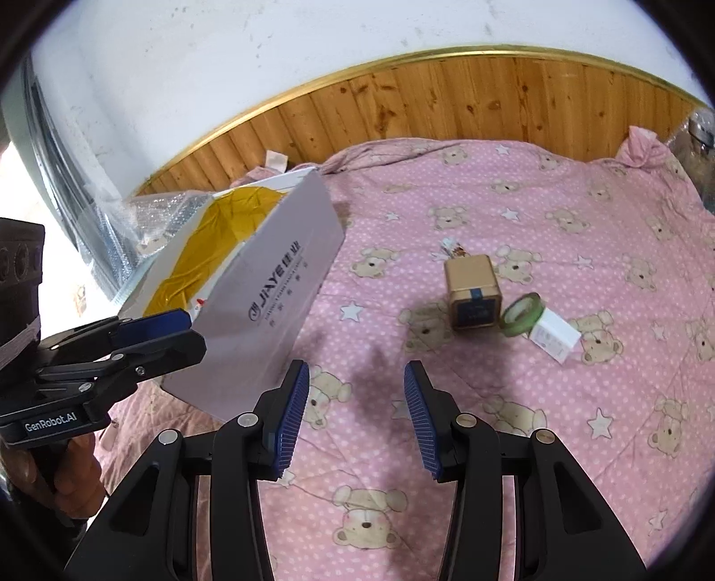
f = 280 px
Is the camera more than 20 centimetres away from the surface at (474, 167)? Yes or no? yes
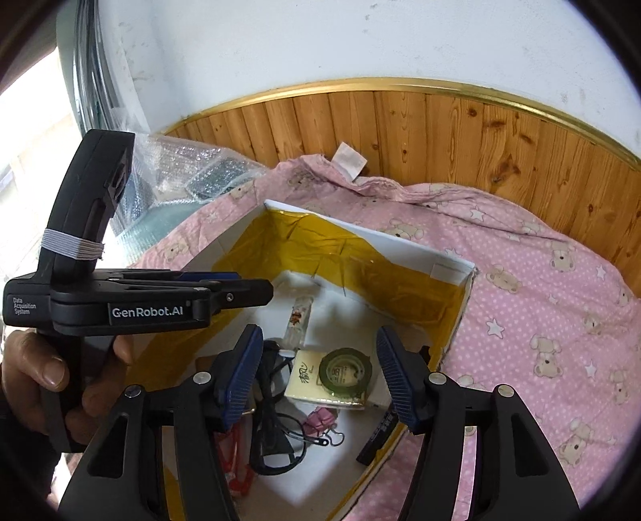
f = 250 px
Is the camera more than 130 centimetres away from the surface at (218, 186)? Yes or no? no
